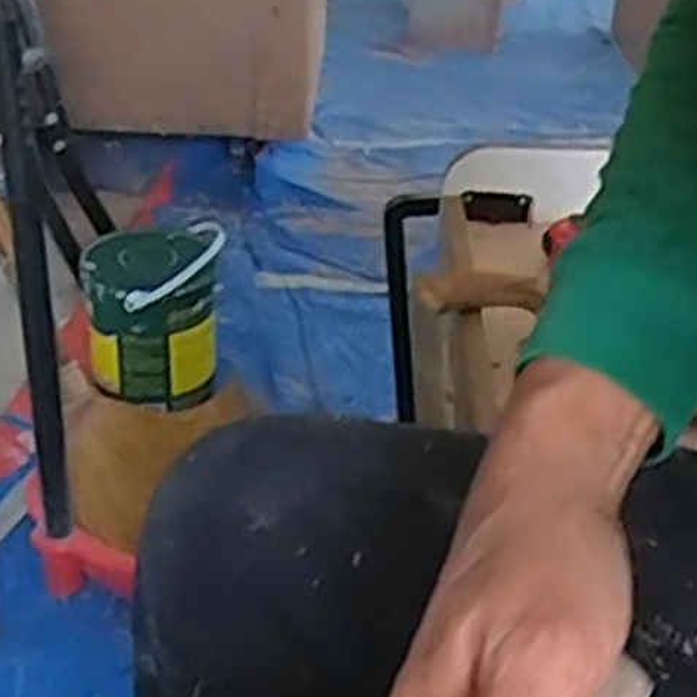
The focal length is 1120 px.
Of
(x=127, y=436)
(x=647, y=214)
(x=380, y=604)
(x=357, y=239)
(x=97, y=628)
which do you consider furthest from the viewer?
(x=357, y=239)

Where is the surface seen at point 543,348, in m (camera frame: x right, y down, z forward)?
(0.067, 0.000, 0.391)

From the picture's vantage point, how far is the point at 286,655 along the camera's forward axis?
48.6 cm

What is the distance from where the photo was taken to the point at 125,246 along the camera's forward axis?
4.688 feet

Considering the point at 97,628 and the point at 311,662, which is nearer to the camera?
the point at 311,662

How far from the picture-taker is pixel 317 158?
2.198m

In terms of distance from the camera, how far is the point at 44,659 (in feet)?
3.532

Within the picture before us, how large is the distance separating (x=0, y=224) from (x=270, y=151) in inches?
39.45

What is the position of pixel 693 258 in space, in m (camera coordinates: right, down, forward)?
(0.122, -0.032, 0.400)

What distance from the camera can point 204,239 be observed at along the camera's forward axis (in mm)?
1424

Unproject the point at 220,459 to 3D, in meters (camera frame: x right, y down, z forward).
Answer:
(-0.058, 0.050, 0.509)

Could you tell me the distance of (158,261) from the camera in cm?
139.7

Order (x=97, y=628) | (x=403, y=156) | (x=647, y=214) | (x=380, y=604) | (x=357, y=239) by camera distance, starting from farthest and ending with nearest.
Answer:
(x=403, y=156), (x=357, y=239), (x=97, y=628), (x=380, y=604), (x=647, y=214)

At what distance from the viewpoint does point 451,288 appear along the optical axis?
87.1 cm

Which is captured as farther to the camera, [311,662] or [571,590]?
[311,662]

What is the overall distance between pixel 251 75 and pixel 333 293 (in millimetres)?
460

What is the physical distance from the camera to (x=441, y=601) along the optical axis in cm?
33.5

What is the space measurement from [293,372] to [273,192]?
0.580m

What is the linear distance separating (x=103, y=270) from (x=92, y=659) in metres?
0.501

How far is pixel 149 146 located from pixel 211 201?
0.812 feet

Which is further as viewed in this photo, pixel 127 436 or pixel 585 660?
pixel 127 436

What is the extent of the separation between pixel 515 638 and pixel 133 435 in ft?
3.405

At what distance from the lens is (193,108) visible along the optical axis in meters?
1.938
